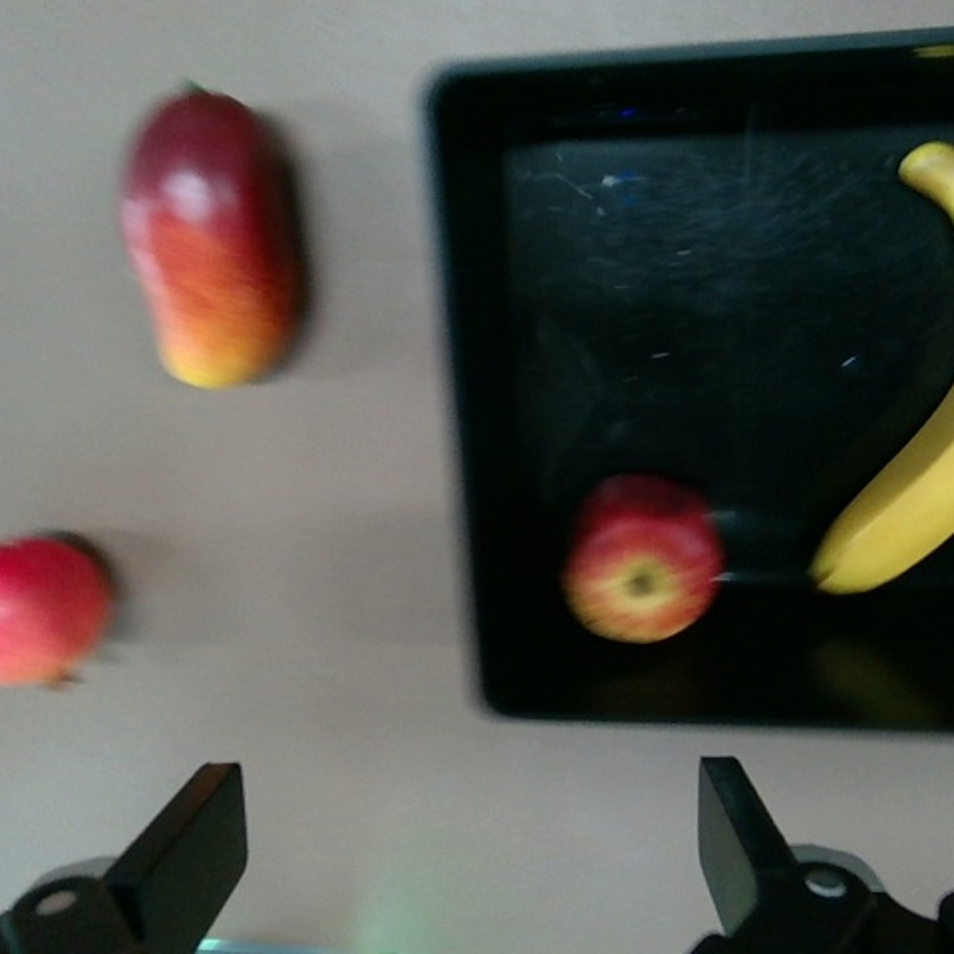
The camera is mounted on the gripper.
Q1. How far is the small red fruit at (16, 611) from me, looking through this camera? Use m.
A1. 0.38 metres

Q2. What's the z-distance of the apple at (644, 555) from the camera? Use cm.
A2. 32 centimetres

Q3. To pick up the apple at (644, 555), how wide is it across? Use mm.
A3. 63 millimetres

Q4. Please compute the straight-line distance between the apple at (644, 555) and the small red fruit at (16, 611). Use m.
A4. 0.31 metres

